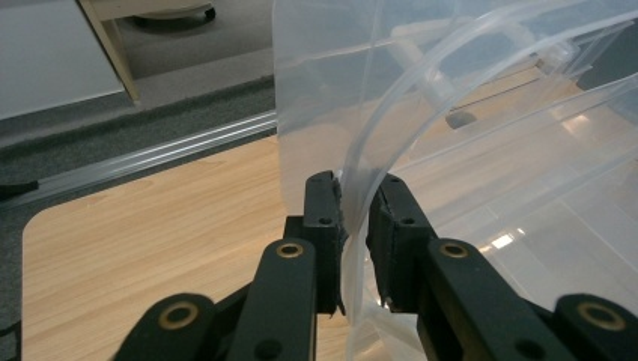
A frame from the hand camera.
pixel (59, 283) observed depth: 12.1 inches
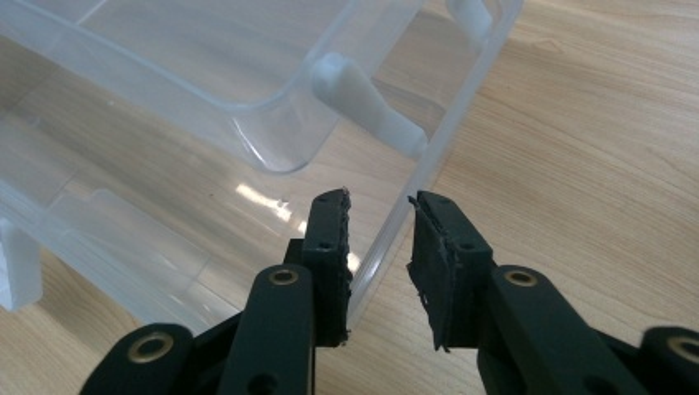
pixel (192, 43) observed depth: 11.2 inches
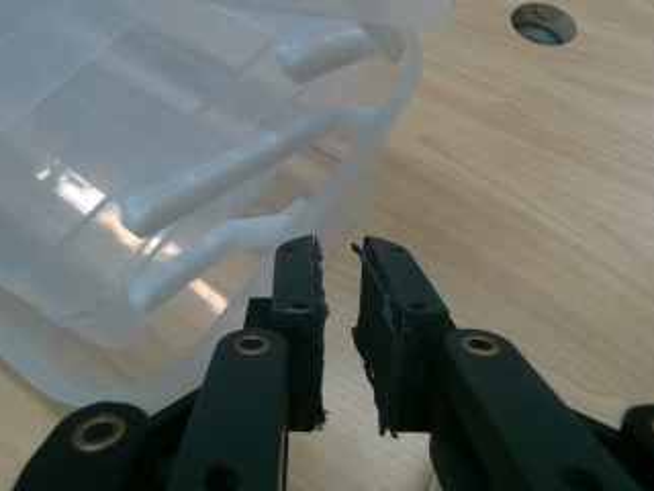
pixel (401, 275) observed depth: 3.5 inches
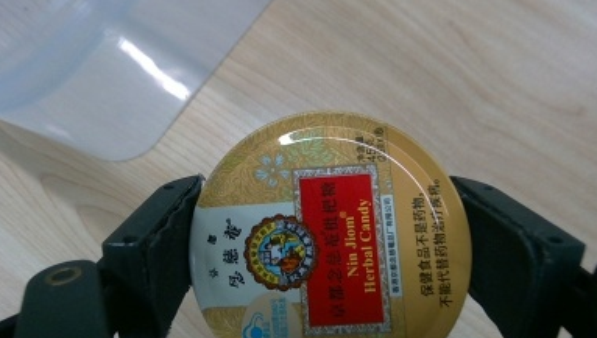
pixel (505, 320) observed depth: 2.7 inches
